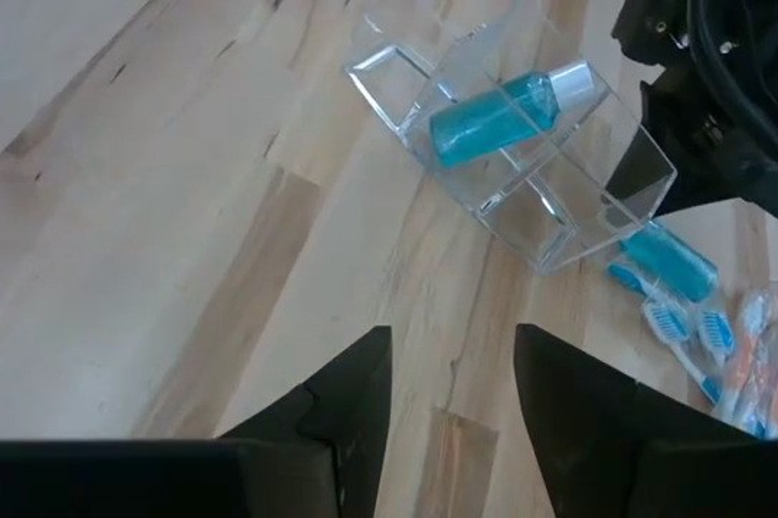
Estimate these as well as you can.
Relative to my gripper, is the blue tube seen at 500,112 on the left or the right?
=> Right.
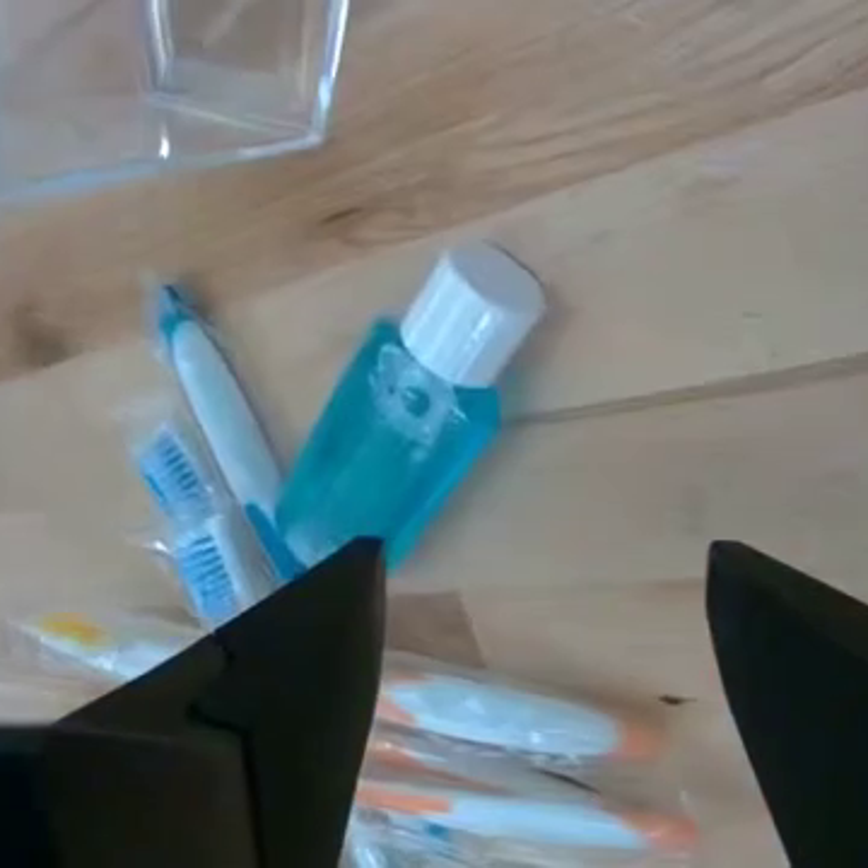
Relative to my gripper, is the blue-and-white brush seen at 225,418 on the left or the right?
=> Left.
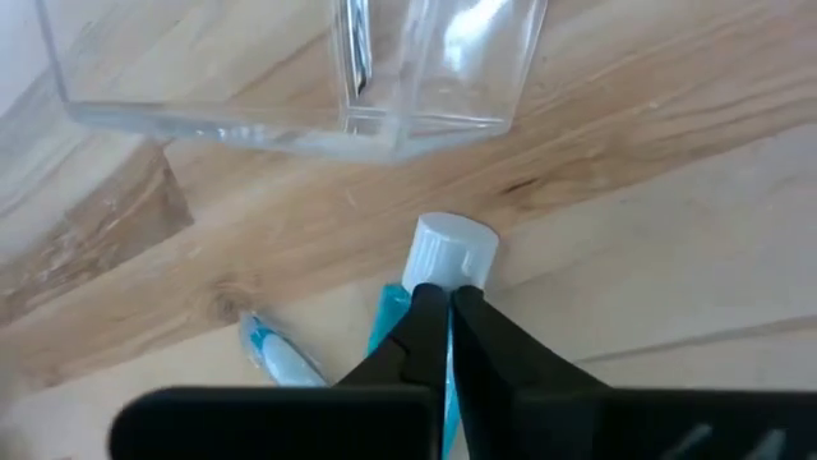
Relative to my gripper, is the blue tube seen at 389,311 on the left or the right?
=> Left.
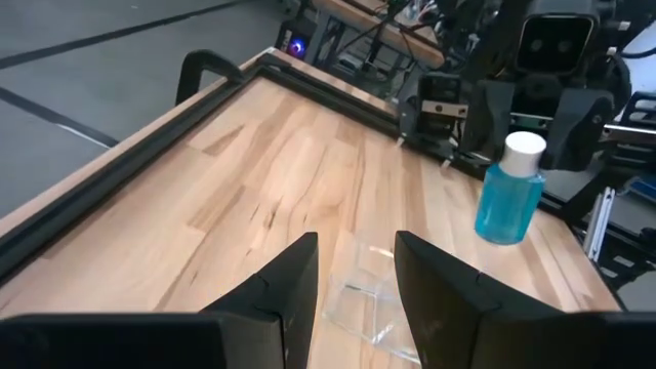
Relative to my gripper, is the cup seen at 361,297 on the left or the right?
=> Right.
